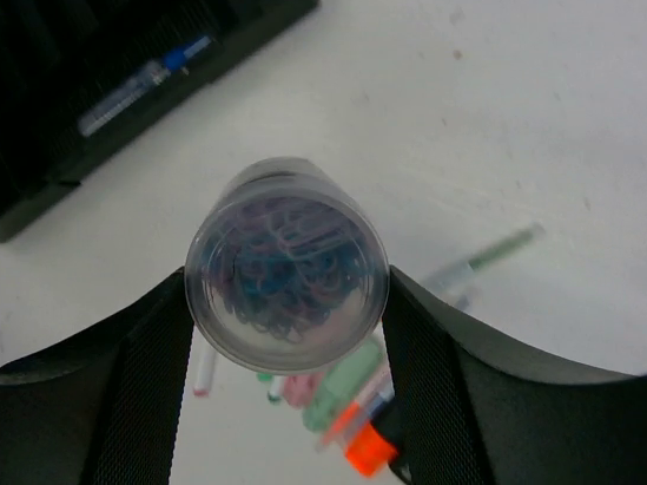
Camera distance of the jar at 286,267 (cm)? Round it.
About 14 cm from the camera.
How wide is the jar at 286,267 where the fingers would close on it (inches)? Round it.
That'd be about 2 in.
